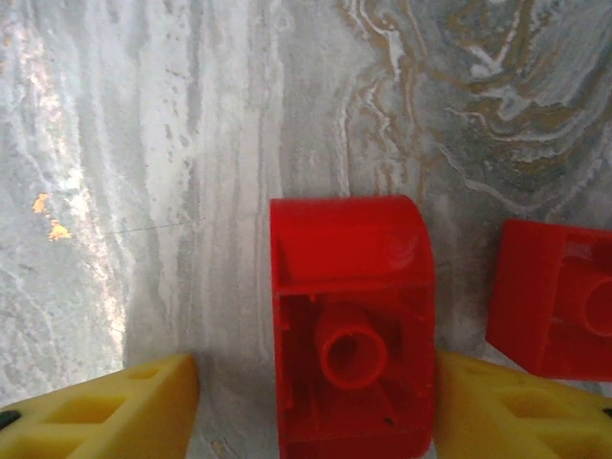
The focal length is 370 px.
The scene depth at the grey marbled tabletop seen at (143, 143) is 87 millimeters.
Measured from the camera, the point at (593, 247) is 85 millimeters away.
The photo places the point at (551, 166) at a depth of 96 millimeters.
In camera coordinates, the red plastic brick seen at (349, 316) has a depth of 78 millimeters.
